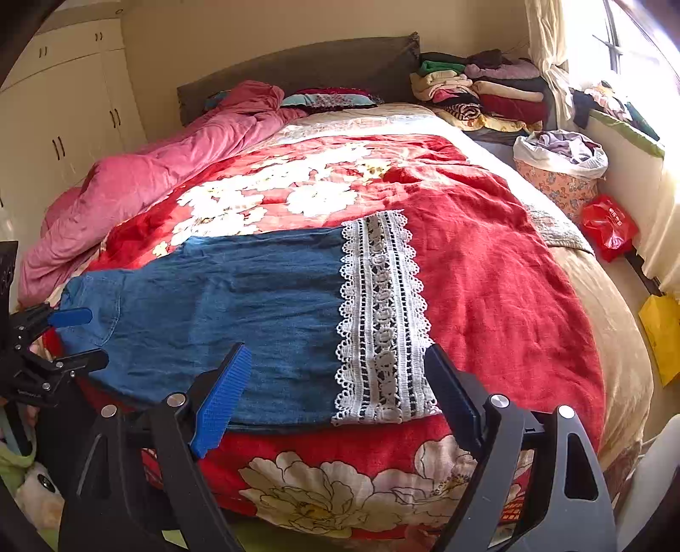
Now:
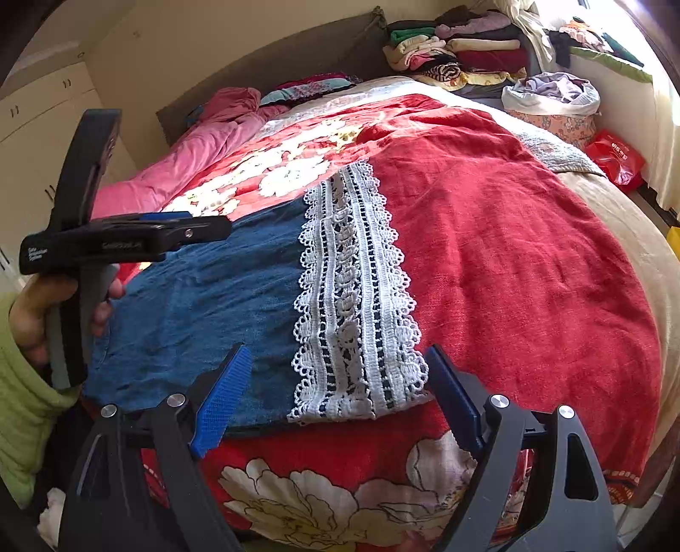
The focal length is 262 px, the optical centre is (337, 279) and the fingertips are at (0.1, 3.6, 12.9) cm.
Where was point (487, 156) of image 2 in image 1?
[497, 223]
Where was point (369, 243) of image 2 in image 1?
[401, 290]
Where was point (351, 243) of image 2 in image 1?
[387, 287]
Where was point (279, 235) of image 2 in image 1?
[319, 262]
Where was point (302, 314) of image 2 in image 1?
[344, 338]
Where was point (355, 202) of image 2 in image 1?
[390, 250]
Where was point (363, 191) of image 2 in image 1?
[397, 241]
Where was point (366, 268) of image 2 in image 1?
[399, 311]
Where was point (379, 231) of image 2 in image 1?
[409, 280]
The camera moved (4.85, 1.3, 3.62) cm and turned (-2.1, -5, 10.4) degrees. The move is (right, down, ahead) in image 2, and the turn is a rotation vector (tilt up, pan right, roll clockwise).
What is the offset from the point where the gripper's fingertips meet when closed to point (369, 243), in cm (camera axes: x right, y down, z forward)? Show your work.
Same point in image 1: (401, 290)
Lens distortion: small
Corrected for the turn = (401, 290) rotated by (2.1, 5, -10.4) degrees = (426, 266)
Disparity in x = 426 - 369 = 57 px
Pixels from centre = 426 - 337 = 89 px
Depth = (focal length · move right - pixels from centre · move ahead) / disparity = (262 · 4.85 - 89 · 3.62) / 57 = (1270.7 - 322.18) / 57 = 948.52 / 57 = 16.6 cm
Right of the camera = (x - centre x) · depth / focal length = (369 - 337) · 16.6 / 262 = 2.0 cm
Down from the camera = (y - centre y) · depth / focal length = (243 - 279) · 16.6 / 262 = -2.3 cm
From the fingertips = (right, down, depth) - fingertips = (2.0, -2.3, 16.6) - (0.1, 3.6, 12.9) = (1.9, -5.9, 3.7) cm
Would the fingertips close on that exact spot? no
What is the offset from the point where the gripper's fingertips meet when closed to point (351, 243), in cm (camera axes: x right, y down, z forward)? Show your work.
Same point in image 1: (387, 287)
Lens distortion: small
Corrected for the turn = (387, 287) rotated by (2.1, 5, -10.4) degrees = (411, 266)
Disparity in x = 411 - 351 = 60 px
Pixels from centre = 411 - 337 = 74 px
Depth = (focal length · move right - pixels from centre · move ahead) / disparity = (262 · 4.85 - 74 · 3.62) / 60 = (1270.7 - 267.88) / 60 = 1002.82 / 60 = 16.7 cm
Right of the camera = (x - centre x) · depth / focal length = (351 - 337) · 16.7 / 262 = 0.9 cm
Down from the camera = (y - centre y) · depth / focal length = (243 - 279) · 16.7 / 262 = -2.3 cm
From the fingertips = (right, down, depth) - fingertips = (0.9, -2.3, 16.7) - (0.1, 3.6, 12.9) = (0.8, -5.9, 3.8) cm
Would the fingertips close on that exact spot? no
